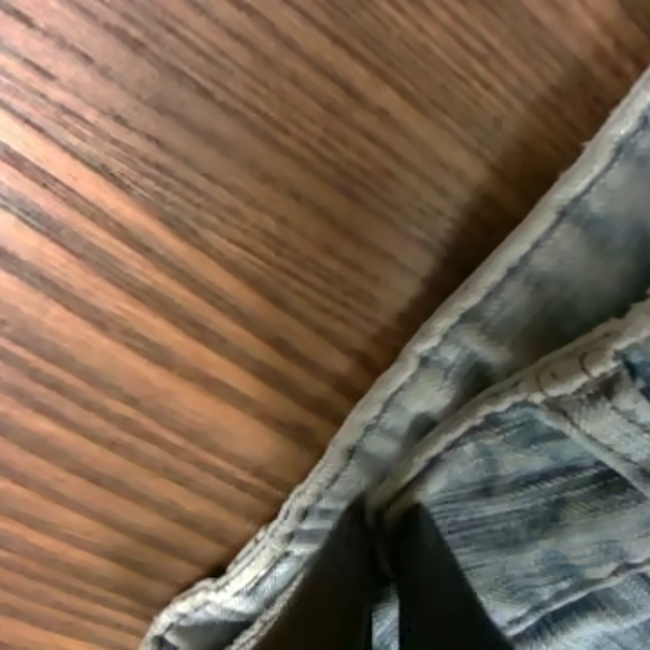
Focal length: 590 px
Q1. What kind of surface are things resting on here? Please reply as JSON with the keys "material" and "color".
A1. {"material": "wood grain", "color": "brown"}

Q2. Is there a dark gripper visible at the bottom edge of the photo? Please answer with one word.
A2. Yes

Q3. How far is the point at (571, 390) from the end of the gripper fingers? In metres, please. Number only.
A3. 0.039

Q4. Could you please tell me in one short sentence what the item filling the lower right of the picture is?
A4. It is a piece of faded fabric clothing with stitched seams.

